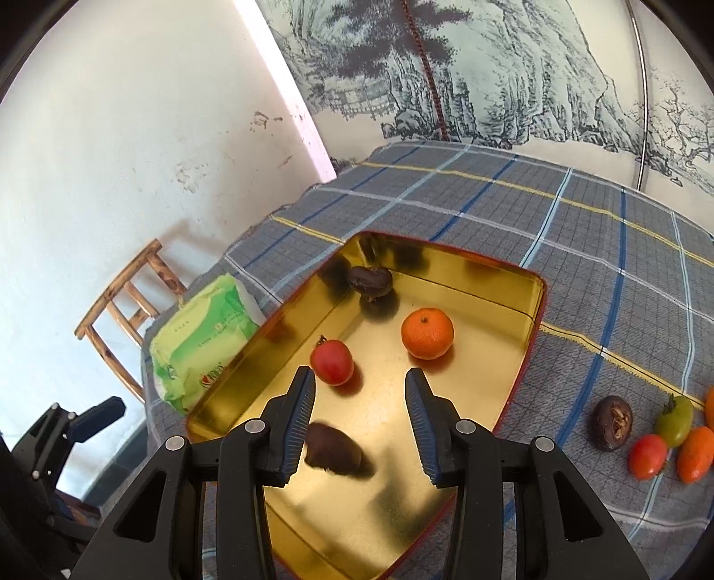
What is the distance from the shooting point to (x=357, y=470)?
6.39 inches

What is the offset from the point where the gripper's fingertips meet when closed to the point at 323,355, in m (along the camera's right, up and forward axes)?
(-0.027, -0.002, 0.068)

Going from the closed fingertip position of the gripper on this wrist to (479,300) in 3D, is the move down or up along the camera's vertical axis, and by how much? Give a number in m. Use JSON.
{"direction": "up", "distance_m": 0.039}

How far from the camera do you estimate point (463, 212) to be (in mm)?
311

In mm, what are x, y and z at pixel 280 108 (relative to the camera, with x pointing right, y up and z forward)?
(-285, 709, 788)

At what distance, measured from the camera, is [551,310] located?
191 millimetres

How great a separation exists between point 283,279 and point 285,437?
0.880ft

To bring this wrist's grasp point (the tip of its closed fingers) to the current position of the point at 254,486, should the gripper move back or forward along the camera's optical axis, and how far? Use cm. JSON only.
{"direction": "back", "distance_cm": 7.5}

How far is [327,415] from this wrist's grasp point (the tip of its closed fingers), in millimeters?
88

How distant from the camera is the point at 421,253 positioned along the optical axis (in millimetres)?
229

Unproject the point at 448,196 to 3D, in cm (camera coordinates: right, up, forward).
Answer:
(12.5, 14.8, 34.6)

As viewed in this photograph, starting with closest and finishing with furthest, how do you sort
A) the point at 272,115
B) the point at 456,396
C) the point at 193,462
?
1. the point at 193,462
2. the point at 456,396
3. the point at 272,115

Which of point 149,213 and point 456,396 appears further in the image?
point 149,213

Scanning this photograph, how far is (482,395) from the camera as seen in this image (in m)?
0.169

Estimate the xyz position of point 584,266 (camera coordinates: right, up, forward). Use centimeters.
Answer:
(22.6, 3.6, 20.3)

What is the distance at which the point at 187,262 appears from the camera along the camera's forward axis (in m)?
0.825

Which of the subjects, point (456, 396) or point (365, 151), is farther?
point (365, 151)

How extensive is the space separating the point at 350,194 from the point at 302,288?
269 mm

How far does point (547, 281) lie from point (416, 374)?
7.37 inches

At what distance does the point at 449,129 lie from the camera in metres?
0.556

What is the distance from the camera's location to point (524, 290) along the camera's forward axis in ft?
0.580

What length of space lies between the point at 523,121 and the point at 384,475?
2.161 feet

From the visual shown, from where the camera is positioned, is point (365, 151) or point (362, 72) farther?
point (365, 151)

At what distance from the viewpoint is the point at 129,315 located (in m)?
0.672

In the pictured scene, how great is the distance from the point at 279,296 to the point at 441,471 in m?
0.271

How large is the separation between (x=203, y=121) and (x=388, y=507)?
102.7cm

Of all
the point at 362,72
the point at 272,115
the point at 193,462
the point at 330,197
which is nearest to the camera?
the point at 193,462
